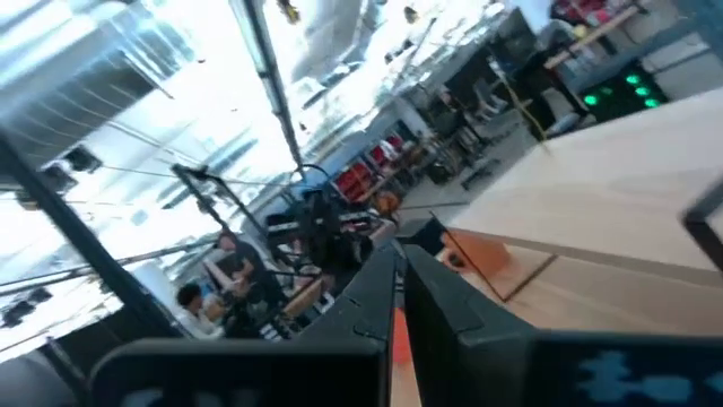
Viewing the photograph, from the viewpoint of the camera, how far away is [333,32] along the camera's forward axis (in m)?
3.38

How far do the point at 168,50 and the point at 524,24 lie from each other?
2489 mm

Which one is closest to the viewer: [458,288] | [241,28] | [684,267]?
[458,288]

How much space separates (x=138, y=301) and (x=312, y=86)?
3646 mm

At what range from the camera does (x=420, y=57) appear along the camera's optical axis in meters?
3.90

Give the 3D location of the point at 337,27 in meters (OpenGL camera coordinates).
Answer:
(-0.217, 1.618, -3.343)

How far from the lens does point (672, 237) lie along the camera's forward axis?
188mm

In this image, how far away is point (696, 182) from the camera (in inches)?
8.30

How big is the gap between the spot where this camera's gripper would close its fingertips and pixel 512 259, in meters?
0.59

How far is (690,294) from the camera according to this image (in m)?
0.33

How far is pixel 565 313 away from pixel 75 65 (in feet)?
8.94

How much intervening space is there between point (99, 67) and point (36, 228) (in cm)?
157.7

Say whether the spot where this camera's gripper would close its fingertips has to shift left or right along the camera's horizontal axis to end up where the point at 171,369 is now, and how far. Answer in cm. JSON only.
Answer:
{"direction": "left", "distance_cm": 2.9}

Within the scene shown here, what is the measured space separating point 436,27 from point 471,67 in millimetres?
699

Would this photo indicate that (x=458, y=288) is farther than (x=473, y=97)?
No

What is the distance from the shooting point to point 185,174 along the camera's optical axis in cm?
257.2

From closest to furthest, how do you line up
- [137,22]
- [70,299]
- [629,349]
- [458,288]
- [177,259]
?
[629,349]
[458,288]
[137,22]
[70,299]
[177,259]

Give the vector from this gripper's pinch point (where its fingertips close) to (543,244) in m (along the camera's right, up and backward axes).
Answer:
(0.131, -0.012, -0.173)

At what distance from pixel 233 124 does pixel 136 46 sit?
1416mm

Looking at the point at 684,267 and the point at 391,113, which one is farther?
the point at 391,113

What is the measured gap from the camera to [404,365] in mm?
593

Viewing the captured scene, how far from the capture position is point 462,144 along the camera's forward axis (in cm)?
391.5

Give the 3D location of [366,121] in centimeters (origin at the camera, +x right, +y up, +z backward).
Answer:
(6.2, 92.9, -410.3)

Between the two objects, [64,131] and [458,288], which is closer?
[458,288]

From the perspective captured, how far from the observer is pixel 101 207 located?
3369 mm

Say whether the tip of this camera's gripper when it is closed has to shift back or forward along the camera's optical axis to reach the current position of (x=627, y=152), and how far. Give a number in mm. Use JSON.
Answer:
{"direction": "forward", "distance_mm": 196}

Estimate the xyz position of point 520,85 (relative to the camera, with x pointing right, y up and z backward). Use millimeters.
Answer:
(1210, 907, -2773)
